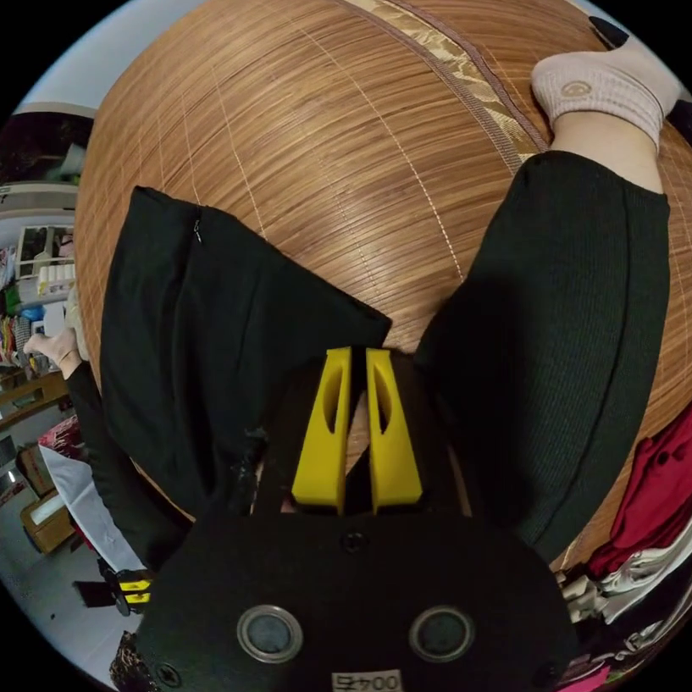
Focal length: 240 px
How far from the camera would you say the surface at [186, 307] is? ~31.6 cm
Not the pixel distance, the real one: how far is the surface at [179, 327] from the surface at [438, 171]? ~40.9 cm
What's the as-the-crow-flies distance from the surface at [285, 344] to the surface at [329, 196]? ~17.9 cm
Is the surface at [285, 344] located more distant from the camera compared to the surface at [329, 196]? yes
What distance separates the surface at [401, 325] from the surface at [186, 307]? ~31.5 cm
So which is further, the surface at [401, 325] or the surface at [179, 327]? the surface at [179, 327]
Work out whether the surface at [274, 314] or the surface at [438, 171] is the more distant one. the surface at [274, 314]
